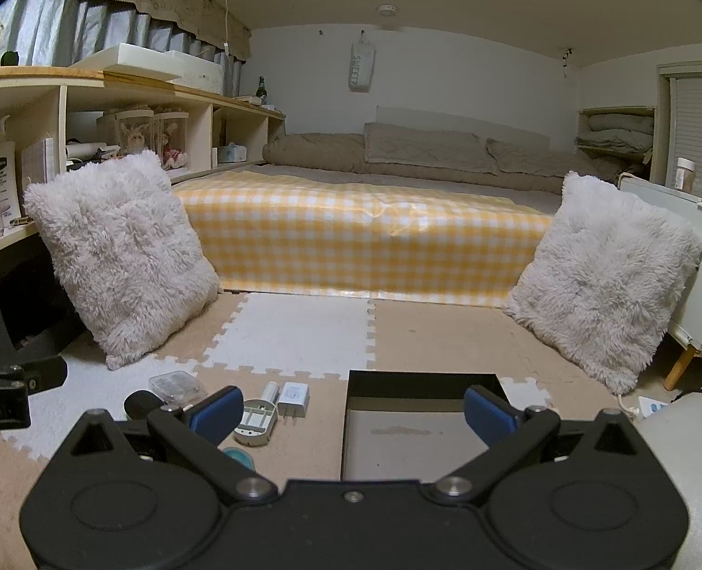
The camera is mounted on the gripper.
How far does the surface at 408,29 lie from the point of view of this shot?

Close to 167.6 cm.

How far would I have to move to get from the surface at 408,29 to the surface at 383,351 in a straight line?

It comes to 205.0 cm.

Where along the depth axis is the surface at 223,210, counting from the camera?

70.2 cm from the camera.

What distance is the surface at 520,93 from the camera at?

That's 178.3 cm.

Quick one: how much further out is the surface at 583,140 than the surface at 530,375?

That's about 124.0 cm.

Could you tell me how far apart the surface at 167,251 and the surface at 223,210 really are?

That's roughly 16.8 cm.

